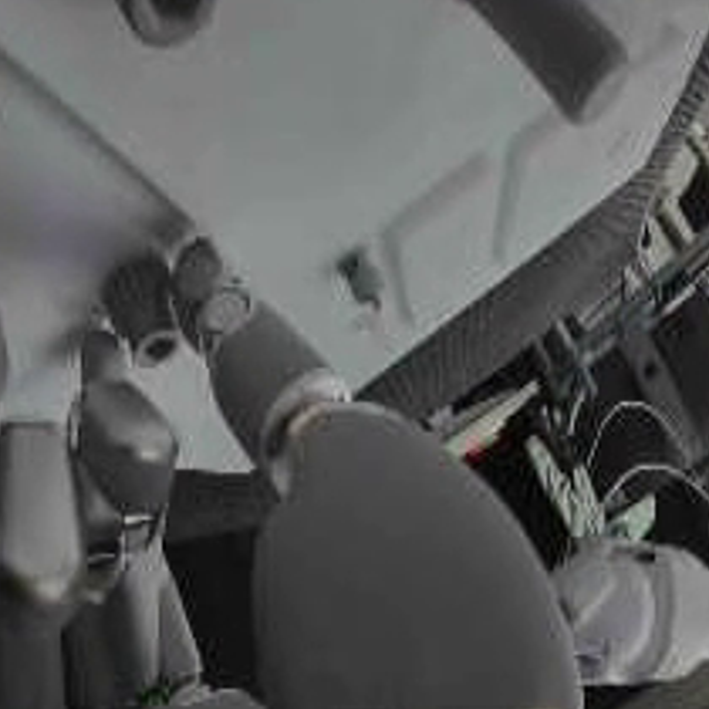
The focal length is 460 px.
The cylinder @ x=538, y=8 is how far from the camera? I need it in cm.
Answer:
approx. 7.7 centimetres
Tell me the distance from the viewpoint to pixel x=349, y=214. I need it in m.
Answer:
approx. 0.162 metres
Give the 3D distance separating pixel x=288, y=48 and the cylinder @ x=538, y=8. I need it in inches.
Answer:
approx. 1.9 inches
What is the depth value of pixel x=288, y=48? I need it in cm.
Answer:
approx. 8.5 centimetres
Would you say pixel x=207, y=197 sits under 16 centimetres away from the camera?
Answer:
yes
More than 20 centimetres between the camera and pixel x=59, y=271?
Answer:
no
